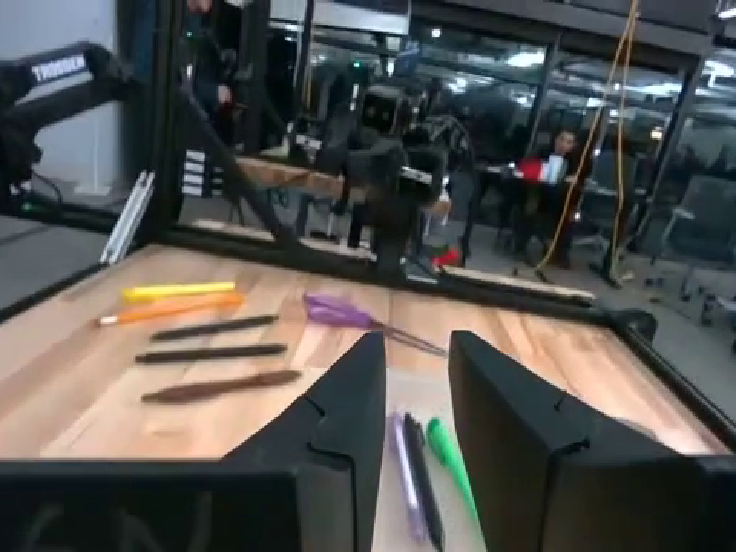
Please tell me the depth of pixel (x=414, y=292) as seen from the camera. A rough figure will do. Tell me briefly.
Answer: Looks like 75 cm.
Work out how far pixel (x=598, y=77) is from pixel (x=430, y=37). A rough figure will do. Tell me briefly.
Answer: Straight line: 134 cm.
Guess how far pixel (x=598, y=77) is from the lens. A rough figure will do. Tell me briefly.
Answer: It's about 379 cm away.
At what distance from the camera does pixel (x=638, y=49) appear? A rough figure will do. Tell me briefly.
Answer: Roughly 372 cm from the viewpoint.
